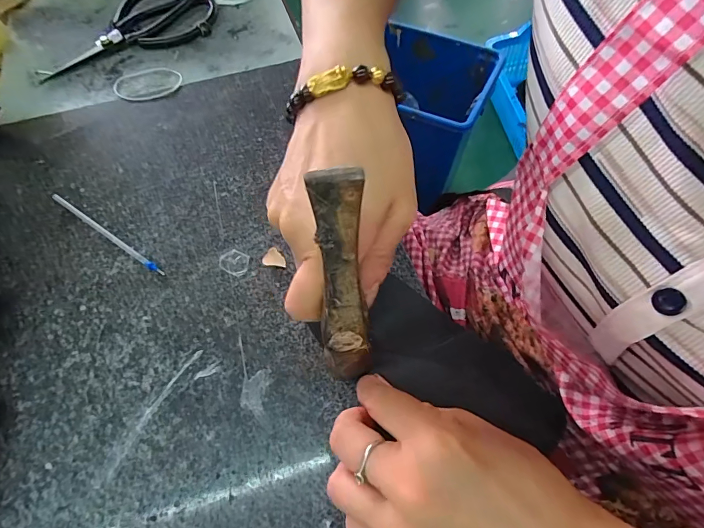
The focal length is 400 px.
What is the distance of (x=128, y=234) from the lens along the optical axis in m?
0.306

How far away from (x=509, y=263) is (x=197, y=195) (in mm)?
244

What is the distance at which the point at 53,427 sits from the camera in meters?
0.240

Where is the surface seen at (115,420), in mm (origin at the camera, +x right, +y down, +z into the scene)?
(-144, 95, 242)

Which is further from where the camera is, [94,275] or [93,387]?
[94,275]

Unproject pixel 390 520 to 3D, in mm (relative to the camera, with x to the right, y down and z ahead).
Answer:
(16, 107, 166)

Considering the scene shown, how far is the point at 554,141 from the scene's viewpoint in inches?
7.93

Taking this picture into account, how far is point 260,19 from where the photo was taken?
444mm

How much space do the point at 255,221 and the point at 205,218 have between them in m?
0.040

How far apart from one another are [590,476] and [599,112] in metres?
0.246

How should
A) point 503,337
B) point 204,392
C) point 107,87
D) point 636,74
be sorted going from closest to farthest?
point 636,74 → point 204,392 → point 503,337 → point 107,87

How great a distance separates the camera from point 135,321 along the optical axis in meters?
0.272

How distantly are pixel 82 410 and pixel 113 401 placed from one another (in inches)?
0.70

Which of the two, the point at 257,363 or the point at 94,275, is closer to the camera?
the point at 257,363

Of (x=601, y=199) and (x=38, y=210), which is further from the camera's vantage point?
(x=38, y=210)

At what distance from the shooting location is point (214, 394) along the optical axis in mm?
249

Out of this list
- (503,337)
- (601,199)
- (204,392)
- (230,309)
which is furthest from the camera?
(503,337)

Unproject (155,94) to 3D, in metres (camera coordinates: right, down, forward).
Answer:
(-0.190, -0.164, 0.385)

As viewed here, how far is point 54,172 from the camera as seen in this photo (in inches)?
13.18

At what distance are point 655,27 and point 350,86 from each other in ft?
0.411

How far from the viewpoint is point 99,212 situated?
1.032ft

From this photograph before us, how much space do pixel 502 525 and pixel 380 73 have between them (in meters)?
0.206

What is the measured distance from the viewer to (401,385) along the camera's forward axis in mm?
248
